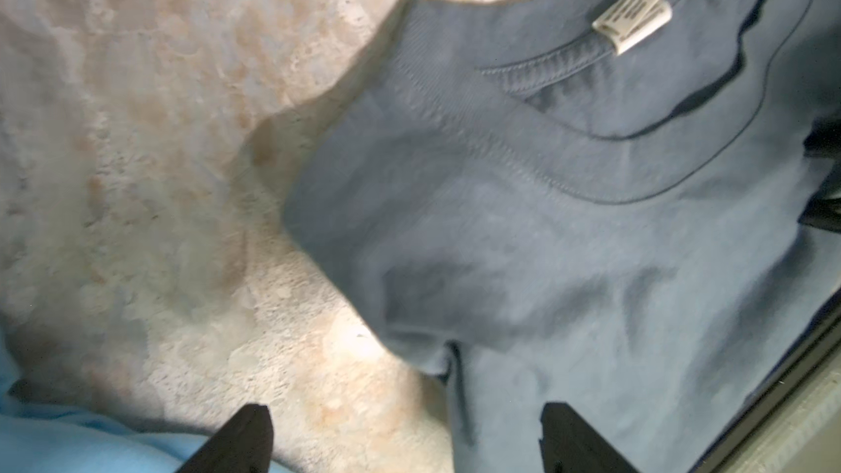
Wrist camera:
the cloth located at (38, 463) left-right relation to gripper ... left
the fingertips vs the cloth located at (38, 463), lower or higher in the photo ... higher
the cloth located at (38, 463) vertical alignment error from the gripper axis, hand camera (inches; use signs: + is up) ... -0.5
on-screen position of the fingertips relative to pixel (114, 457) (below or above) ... above
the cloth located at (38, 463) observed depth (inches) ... 3.7
